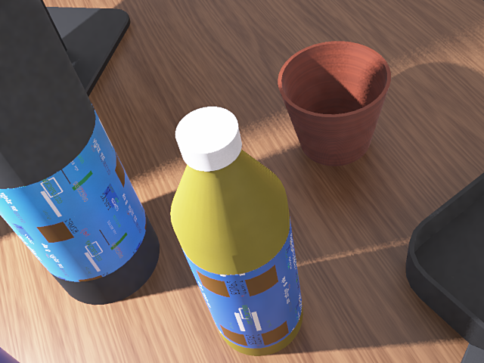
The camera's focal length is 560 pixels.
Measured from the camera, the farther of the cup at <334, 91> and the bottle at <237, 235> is the cup.
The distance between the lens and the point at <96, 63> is 626 mm.
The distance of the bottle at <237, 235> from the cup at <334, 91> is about 270 mm.
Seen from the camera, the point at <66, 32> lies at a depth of 673 mm.
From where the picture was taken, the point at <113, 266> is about 414 mm away.
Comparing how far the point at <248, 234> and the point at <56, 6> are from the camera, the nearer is the point at <248, 234>.
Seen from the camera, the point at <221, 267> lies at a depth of 302 mm.
